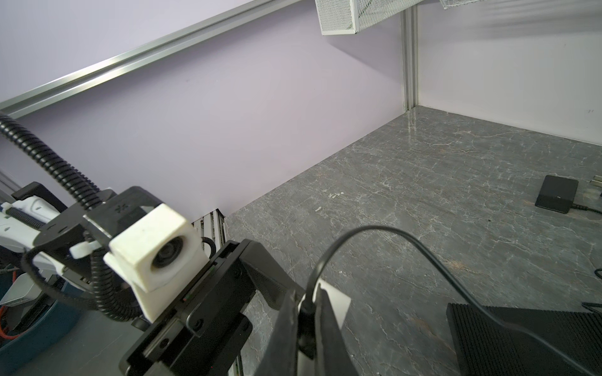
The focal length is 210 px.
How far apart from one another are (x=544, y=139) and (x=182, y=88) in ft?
2.54

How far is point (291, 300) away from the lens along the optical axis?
86 mm

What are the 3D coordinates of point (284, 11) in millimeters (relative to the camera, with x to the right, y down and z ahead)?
(-39, -386, 487)

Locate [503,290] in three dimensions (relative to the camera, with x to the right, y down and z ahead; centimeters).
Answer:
(26.4, 12.5, 27.7)

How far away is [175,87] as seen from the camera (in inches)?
18.69

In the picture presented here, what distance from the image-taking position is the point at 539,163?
0.39m

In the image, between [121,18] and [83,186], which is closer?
[83,186]

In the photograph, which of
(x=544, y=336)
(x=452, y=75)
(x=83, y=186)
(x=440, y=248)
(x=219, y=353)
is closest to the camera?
(x=83, y=186)

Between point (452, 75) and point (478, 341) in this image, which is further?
point (452, 75)

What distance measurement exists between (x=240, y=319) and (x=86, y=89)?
1.640 feet

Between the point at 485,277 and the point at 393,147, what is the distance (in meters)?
0.36

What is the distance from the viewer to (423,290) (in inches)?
12.17

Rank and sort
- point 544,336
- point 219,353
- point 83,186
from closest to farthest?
point 83,186, point 219,353, point 544,336

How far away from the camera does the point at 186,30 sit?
421 millimetres

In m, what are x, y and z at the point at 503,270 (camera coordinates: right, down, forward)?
(0.280, 0.107, 0.292)

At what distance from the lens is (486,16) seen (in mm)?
455

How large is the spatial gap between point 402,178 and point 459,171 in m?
0.11

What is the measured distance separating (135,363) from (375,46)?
75.0cm

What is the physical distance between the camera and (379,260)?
1.193 ft

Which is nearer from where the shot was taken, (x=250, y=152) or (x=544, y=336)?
(x=544, y=336)

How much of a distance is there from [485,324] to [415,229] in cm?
16.0

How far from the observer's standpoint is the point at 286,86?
56.4 cm

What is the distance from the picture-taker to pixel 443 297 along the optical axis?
0.966 feet
